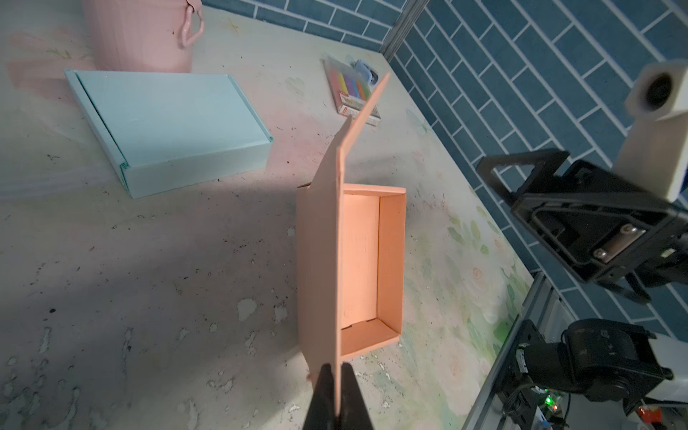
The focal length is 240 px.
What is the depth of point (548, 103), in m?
0.540
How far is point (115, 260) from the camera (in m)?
0.208
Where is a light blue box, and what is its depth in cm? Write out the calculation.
Location: (180, 130)
Edges: (96, 135), (246, 99)
Size in pixels = √((246 − 96)² + (135 − 99)²) = 154 px
Actual size ≈ 15.5 cm
Distance = focal length × actual size / size in pixels = 240 × 15.5 / 154 = 24.2 cm
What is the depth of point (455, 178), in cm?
61.6
